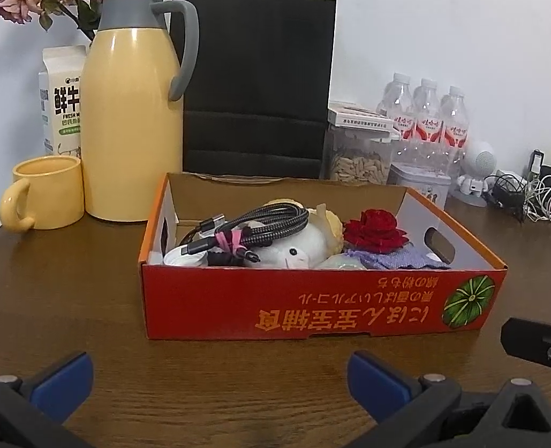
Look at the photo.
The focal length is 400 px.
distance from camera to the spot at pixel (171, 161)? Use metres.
Approximately 0.502 m.
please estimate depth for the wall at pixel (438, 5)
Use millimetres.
Approximately 673 mm.
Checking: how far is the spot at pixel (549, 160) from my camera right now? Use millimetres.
Approximately 834 mm.
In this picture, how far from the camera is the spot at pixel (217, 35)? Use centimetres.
Approximately 56.7 cm.
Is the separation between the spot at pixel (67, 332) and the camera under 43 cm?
Yes.
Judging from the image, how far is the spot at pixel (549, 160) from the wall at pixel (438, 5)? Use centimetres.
Approximately 47.7 cm.
